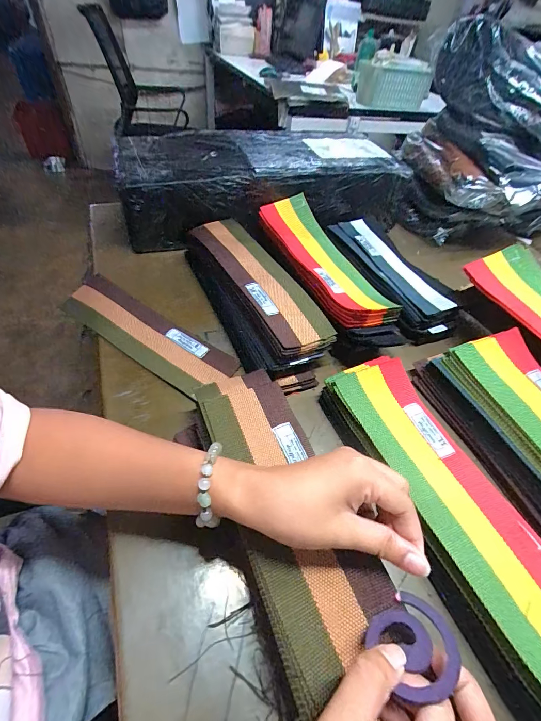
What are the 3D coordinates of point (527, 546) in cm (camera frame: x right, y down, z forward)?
(21.5, 15.5, 27.8)

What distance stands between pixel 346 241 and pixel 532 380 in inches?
13.81

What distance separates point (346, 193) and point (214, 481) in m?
0.56

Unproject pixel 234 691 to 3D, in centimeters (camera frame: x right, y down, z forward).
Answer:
(-2.5, 23.2, 23.3)

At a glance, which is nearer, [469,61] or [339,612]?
[339,612]

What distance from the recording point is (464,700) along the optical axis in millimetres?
182

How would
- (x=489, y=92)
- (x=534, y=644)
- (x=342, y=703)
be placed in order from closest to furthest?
(x=342, y=703), (x=534, y=644), (x=489, y=92)

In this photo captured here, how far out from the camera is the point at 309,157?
587mm

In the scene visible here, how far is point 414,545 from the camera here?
0.22m

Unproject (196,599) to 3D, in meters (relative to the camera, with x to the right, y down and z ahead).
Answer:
(-0.059, 0.190, 0.265)

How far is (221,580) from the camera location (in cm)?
27.2

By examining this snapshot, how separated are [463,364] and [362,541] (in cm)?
25.9

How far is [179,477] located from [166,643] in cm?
13.0

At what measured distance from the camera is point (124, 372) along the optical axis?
0.41 metres

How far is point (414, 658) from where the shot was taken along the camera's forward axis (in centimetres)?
18.6

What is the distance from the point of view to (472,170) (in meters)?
0.58

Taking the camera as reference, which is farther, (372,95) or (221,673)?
(372,95)

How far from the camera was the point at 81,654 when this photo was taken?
32.1 cm

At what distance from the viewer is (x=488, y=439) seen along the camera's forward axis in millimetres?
361

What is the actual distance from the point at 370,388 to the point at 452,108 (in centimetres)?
60.5

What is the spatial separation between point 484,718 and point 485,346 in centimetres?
32.5

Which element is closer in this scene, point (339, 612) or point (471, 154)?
point (339, 612)

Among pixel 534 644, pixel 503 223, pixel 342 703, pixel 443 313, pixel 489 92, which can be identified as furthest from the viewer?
pixel 503 223
